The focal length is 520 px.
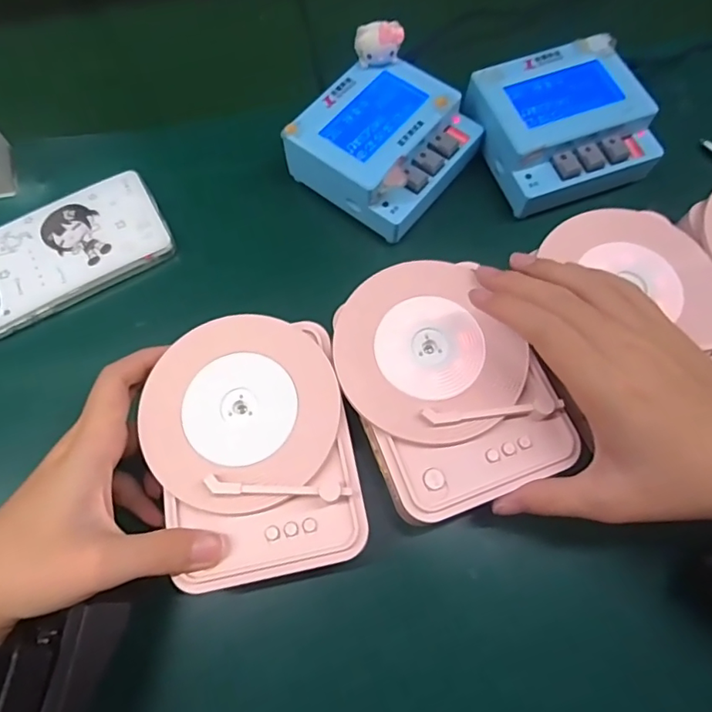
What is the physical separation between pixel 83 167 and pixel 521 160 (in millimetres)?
312

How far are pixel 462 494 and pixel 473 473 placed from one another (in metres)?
0.012

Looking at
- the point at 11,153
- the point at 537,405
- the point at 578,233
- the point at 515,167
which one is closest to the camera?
the point at 537,405

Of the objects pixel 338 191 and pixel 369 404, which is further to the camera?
pixel 338 191

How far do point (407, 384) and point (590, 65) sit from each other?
0.267 metres

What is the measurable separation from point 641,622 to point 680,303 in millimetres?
170

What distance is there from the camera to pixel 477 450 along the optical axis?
10.48 inches

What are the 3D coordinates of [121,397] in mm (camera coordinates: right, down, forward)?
(-121, 21, 267)

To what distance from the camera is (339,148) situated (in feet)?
1.086

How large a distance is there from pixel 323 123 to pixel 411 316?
0.496ft

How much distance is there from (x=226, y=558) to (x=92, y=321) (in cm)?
18.4

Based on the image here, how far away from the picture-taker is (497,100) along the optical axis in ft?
1.112

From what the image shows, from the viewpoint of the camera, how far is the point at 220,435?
0.266 metres

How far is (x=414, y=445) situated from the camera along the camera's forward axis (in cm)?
26.6

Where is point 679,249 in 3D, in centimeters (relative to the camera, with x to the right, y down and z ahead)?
(18.5, -6.1, 29.8)

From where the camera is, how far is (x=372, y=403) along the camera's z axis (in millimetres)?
269

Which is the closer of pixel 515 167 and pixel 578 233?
pixel 578 233

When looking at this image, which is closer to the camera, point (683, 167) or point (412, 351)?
point (412, 351)

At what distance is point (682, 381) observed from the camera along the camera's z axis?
0.234m

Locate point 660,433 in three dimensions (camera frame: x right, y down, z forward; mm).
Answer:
(131, 33, 228)

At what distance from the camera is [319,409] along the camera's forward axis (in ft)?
0.879

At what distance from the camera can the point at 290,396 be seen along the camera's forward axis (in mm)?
272

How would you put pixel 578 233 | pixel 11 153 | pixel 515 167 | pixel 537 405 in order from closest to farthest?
1. pixel 537 405
2. pixel 578 233
3. pixel 515 167
4. pixel 11 153
